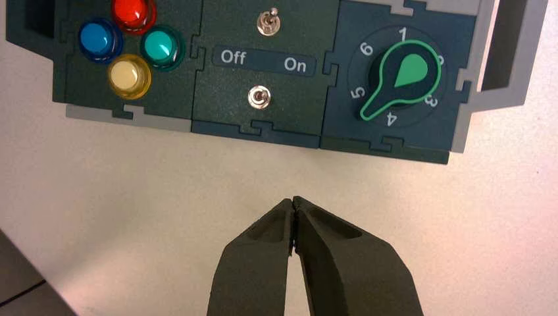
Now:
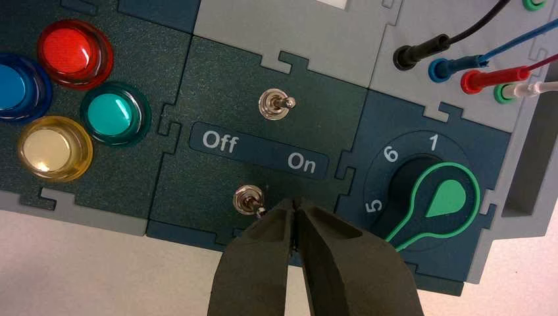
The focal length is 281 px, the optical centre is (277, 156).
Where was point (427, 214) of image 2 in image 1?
[395, 84]
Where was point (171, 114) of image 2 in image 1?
[197, 42]
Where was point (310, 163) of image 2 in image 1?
[301, 64]
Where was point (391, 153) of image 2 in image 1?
[367, 48]
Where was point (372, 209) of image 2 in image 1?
[357, 95]
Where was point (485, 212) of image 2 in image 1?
[460, 88]
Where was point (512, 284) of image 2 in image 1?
[534, 183]
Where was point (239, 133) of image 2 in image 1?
[246, 49]
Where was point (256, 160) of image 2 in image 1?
[261, 67]
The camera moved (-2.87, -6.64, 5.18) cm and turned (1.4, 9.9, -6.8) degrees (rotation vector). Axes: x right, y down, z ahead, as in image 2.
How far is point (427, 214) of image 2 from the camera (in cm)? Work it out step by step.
Match in image 1: (395, 84)
Lens distortion: small
Corrected for the turn = (395, 84) rotated by (-1.4, -9.9, 6.8) degrees = (348, 106)
Parallax in y = 106 − 214 = -108 px
Pixels from centre = 106 − 156 = -50 px
Depth = (focal length × move down − pixels from centre × move ahead) / parallax = (281 × (-6.64) − (-50) × 5.18) / (-108) = (-1865.84 − (-259)) / (-108) = -1606.84 / (-108) = 14.9 cm
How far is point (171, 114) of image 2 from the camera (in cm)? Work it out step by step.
Match in image 1: (197, 42)
Lens distortion: small
Corrected for the turn = (197, 42) rotated by (-1.4, -9.9, 6.8) degrees = (157, 31)
Parallax in y = 31 − 114 = -83 px
Pixels from centre = 31 − 156 = -125 px
Depth = (focal length × move down − pixels from centre × move ahead) / parallax = (281 × (-6.64) − (-125) × 5.18) / (-83) = (-1865.84 − (-647.5)) / (-83) = -1218.34 / (-83) = 14.7 cm
